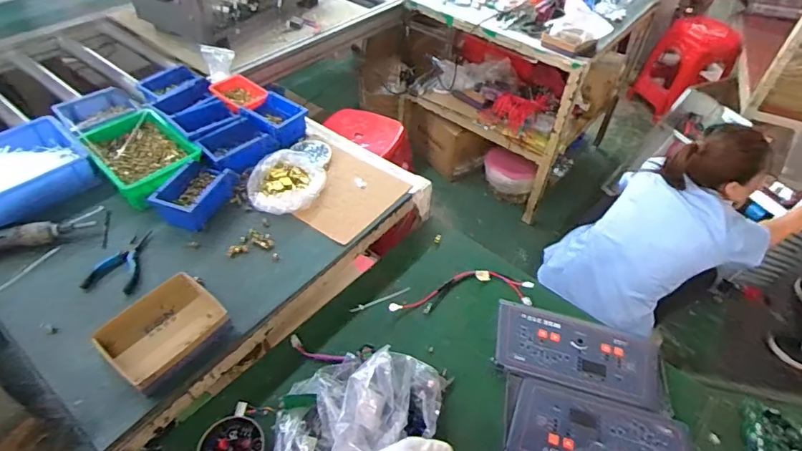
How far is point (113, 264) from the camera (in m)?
0.912
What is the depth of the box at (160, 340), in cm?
79.9
